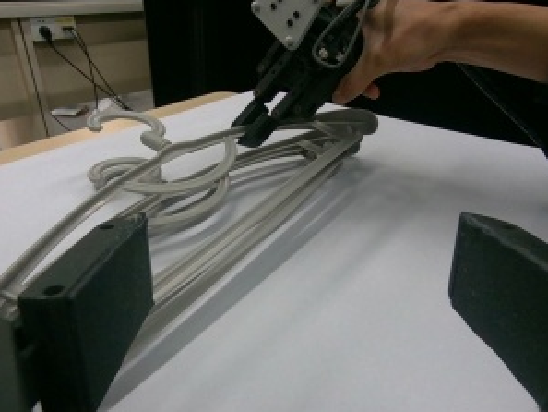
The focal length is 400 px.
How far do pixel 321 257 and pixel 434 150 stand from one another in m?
0.279

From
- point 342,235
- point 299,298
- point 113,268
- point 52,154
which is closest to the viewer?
point 113,268

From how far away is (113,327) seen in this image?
7.8 centimetres

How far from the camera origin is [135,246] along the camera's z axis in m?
0.090

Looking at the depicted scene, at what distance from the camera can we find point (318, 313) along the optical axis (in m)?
0.259

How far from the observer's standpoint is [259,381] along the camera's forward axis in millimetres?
214

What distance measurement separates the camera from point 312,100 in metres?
0.342

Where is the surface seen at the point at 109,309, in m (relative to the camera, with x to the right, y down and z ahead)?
(-0.032, 0.020, 0.077)

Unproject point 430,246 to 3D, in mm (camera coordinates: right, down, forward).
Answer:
(129, 33, 330)

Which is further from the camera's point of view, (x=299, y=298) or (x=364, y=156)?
(x=364, y=156)

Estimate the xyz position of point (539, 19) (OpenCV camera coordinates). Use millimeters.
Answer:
(215, -151, 324)

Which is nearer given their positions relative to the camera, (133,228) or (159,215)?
(133,228)

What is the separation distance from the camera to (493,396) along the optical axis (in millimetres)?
213

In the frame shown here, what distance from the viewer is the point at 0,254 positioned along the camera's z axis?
295 millimetres

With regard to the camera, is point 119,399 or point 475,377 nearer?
point 119,399

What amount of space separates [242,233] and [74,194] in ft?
0.615

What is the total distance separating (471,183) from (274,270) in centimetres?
26.0

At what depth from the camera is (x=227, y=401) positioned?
20.3 centimetres

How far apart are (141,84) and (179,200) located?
5.746 feet

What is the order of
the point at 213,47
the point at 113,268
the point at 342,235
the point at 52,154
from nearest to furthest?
the point at 113,268 → the point at 342,235 → the point at 52,154 → the point at 213,47

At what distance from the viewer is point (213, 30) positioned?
140.7cm

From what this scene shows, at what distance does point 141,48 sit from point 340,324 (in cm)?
191.0

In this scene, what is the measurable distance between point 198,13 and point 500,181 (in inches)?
48.44
